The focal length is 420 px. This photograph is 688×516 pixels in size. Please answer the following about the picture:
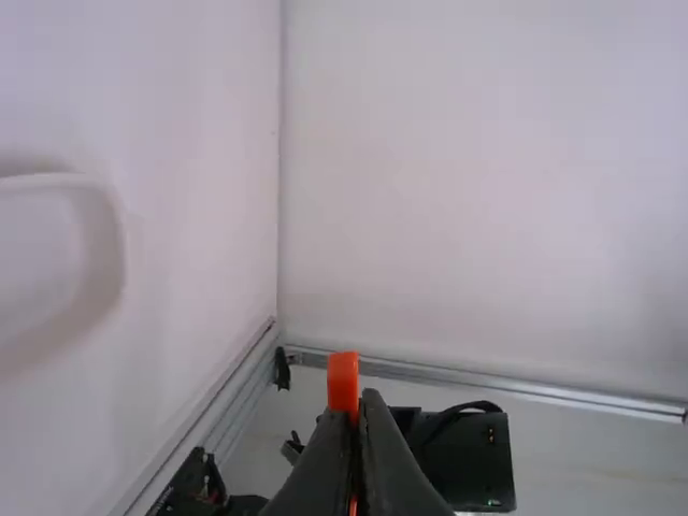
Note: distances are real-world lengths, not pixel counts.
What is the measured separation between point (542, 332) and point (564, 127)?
0.448m

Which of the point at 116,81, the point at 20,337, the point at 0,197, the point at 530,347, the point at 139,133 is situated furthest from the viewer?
the point at 530,347

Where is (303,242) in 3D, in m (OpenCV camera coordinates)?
(-0.116, -0.046, 0.985)

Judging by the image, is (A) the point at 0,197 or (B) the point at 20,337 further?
(B) the point at 20,337

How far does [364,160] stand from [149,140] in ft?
1.661

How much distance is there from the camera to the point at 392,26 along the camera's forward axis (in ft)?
2.697

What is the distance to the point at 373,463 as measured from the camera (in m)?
0.063

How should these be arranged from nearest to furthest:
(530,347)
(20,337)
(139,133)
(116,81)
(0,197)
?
(0,197) < (20,337) < (116,81) < (139,133) < (530,347)

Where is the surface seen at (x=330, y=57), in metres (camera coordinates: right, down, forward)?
(-0.047, -0.422, 0.861)

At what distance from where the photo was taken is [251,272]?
84.4cm

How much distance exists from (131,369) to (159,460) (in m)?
0.158

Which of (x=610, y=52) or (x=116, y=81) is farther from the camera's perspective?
(x=610, y=52)

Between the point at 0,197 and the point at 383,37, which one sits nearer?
the point at 0,197

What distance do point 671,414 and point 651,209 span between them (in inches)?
18.29

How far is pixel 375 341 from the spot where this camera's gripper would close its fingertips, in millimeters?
952

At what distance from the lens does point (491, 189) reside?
881 mm

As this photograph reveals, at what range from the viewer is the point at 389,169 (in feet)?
2.971

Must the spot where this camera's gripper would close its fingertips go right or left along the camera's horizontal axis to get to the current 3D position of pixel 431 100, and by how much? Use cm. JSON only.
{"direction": "right", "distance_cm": 15.9}

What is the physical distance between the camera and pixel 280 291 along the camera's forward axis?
1.030 meters

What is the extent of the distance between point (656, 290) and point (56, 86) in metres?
1.071

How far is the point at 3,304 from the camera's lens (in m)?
0.324

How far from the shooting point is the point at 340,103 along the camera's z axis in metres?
0.884

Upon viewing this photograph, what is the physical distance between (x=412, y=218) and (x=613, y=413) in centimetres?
64.1

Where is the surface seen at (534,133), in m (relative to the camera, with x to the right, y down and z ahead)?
(0.364, -0.257, 0.837)

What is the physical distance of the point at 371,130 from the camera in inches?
34.97

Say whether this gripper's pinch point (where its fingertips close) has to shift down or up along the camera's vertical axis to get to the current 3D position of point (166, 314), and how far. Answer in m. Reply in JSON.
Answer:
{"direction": "down", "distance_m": 0.035}

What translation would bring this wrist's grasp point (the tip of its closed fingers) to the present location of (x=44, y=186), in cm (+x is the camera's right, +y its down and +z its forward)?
(-23.2, -9.1, 21.6)
